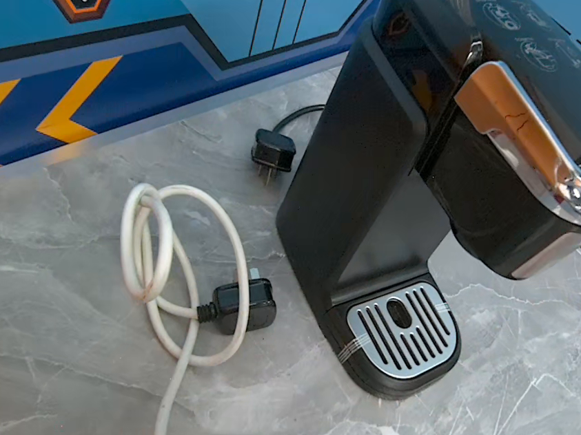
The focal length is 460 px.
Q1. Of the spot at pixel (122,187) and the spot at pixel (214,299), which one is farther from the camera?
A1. spot at pixel (122,187)

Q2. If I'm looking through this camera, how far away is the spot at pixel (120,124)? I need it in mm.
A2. 480

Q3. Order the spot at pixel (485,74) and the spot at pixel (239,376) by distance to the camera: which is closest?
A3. spot at pixel (485,74)

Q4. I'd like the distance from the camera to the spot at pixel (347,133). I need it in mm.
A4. 329

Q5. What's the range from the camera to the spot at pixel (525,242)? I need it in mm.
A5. 237

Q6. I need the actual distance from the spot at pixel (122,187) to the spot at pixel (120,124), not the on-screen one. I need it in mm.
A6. 92

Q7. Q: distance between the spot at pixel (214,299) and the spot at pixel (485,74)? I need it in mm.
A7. 236

